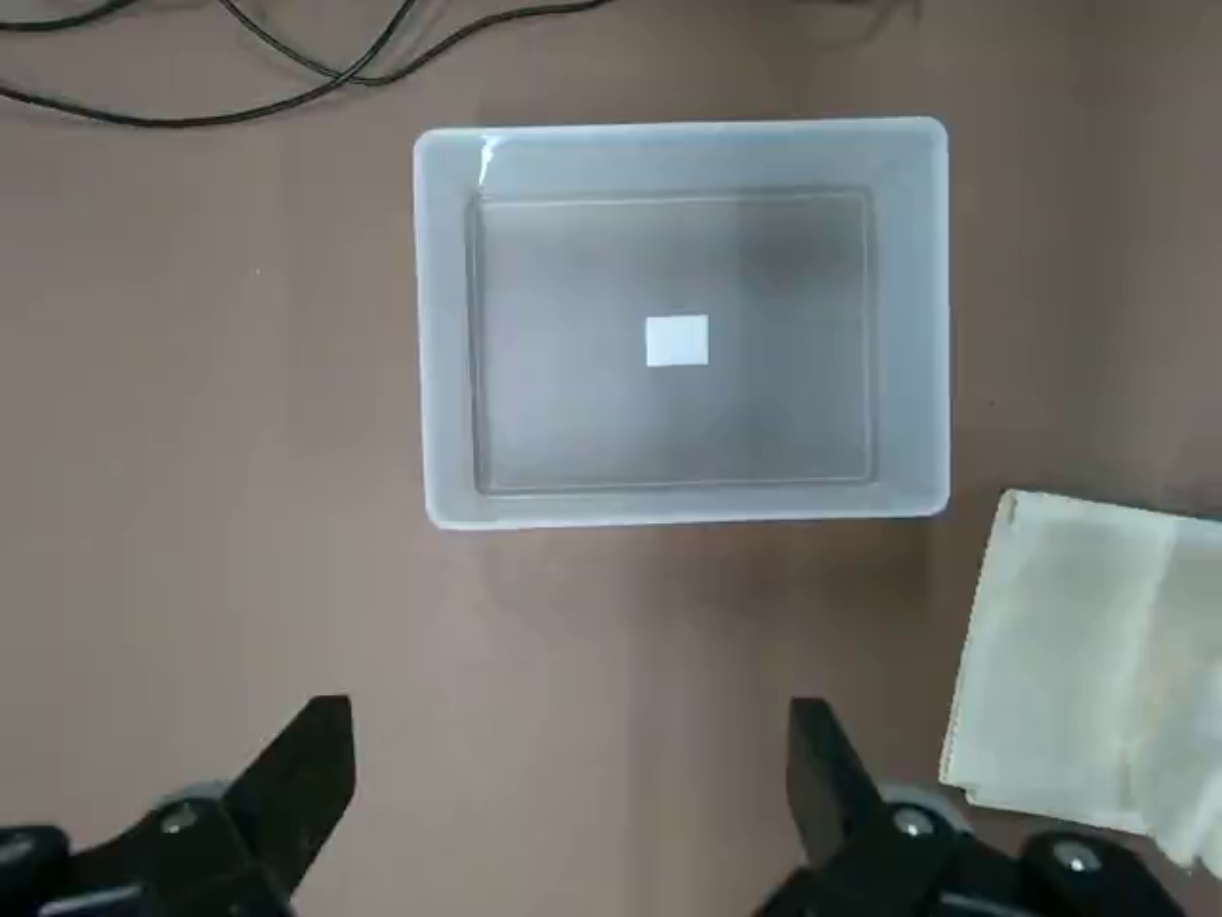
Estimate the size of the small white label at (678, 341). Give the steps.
True span ≈ 4.5 cm
Opposite edges: (646, 341), (707, 341)
Span in pixels = 707 - 646 = 61 px
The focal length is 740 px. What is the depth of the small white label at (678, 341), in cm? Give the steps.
Distance from the camera = focal length * true span / span in pixels = 740 * 4.5 / 61 = 54.6 cm
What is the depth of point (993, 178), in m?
0.542
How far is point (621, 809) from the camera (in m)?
0.568
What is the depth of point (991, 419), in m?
0.552
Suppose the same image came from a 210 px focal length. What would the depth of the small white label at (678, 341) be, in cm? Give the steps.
Distance from the camera = focal length * true span / span in pixels = 210 * 4.5 / 61 = 15.5 cm
